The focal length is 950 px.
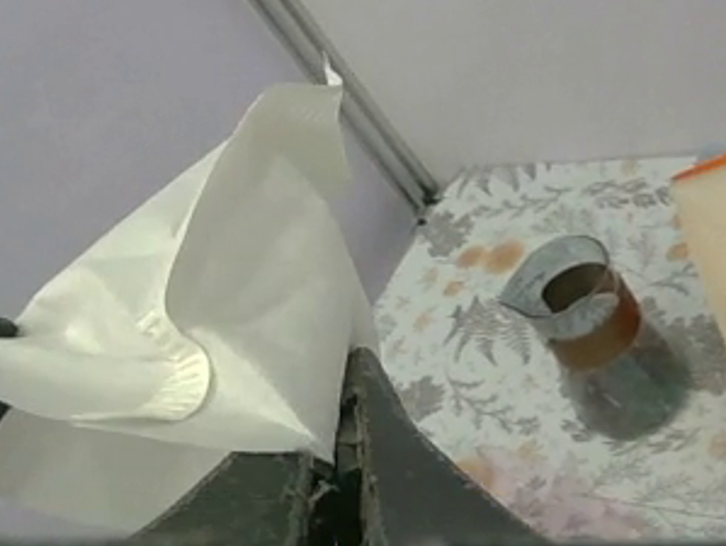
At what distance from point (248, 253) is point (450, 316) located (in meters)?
0.732

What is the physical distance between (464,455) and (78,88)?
44.5 cm

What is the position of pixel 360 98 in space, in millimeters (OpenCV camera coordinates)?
(-3, -185, 1003)

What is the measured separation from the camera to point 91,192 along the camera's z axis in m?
0.817

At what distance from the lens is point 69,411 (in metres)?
0.142

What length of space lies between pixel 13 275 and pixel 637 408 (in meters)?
0.497

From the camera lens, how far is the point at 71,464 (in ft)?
0.551

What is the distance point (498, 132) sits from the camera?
95.0 cm

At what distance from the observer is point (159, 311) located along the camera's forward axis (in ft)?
0.479

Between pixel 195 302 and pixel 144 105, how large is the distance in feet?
2.433

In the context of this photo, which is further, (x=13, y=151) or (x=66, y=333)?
(x=13, y=151)

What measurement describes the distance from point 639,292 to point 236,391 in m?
0.672

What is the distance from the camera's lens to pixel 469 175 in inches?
40.00

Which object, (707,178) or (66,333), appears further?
(707,178)

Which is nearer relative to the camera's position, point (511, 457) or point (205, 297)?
point (205, 297)

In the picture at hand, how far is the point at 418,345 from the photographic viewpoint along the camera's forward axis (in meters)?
0.873

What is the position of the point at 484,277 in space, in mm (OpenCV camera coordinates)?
(112, 4, 885)

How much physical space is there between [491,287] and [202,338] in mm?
742

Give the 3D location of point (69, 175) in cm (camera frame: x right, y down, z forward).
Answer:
(-25.0, -8.3, 80.4)

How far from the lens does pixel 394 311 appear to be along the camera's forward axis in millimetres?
929

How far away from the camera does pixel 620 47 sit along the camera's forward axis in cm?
78.3

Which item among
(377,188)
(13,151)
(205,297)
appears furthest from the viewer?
(377,188)

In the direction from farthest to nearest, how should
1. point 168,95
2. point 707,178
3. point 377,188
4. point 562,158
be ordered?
point 377,188
point 562,158
point 168,95
point 707,178
